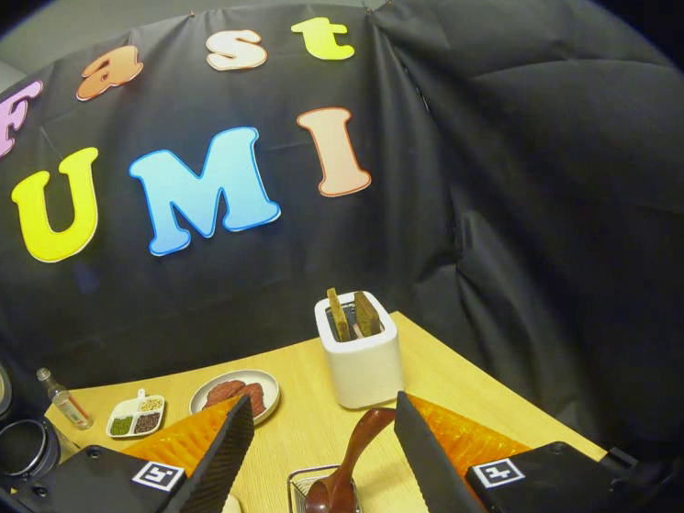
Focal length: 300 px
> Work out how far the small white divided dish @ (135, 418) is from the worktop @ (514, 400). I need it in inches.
around 30.6 inches
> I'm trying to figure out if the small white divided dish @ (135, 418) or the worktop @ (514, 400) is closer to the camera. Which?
the worktop
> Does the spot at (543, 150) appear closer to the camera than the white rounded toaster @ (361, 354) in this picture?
no
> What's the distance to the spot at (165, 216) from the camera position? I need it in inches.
around 25.9 inches
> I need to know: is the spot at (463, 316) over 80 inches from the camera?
no
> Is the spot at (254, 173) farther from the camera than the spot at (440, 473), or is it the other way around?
the spot at (254, 173)
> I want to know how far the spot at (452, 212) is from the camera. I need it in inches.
around 36.1 inches
